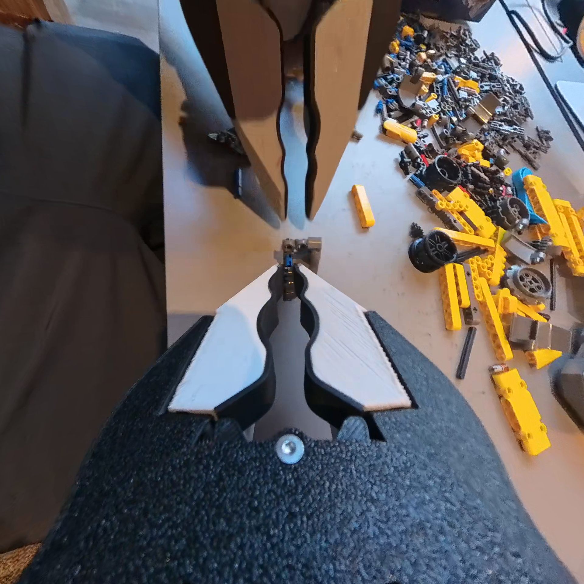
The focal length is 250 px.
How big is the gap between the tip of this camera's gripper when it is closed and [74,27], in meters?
0.392

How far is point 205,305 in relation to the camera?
149mm

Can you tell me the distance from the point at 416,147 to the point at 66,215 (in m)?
0.339

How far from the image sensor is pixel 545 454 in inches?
7.38

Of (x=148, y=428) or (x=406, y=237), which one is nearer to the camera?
(x=148, y=428)

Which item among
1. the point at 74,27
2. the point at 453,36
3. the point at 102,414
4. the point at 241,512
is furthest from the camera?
the point at 453,36

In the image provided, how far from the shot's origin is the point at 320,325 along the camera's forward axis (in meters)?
0.090

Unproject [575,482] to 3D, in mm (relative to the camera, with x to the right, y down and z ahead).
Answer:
(217, 146, 188)

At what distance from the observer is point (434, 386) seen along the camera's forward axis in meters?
0.069

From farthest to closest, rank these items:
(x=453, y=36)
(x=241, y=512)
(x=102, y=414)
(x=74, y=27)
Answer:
(x=453, y=36)
(x=74, y=27)
(x=102, y=414)
(x=241, y=512)

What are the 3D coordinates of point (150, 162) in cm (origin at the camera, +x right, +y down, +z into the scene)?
(-15.4, -14.1, 26.6)

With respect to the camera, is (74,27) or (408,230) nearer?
(408,230)

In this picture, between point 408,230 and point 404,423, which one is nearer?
point 404,423

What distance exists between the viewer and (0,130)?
0.210 m

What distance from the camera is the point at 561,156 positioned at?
13.72 inches

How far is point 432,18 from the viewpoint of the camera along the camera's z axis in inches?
14.07

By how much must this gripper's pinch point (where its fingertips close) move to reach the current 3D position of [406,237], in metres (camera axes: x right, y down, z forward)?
(0.101, -0.034, 0.062)

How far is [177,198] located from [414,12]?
444mm

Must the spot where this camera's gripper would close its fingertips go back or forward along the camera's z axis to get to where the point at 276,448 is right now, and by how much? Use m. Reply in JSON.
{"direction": "back", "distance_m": 0.101}

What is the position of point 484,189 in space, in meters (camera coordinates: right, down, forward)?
(0.202, -0.108, 0.257)

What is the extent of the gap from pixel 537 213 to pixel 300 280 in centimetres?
30.4

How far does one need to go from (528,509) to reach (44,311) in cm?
38.0

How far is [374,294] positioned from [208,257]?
0.123 m

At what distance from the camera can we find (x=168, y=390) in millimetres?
67

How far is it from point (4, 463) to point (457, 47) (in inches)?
25.59

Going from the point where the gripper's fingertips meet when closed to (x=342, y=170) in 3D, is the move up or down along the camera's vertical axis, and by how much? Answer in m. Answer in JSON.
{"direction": "up", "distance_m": 0.093}

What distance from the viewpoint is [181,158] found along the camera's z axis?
0.571ft
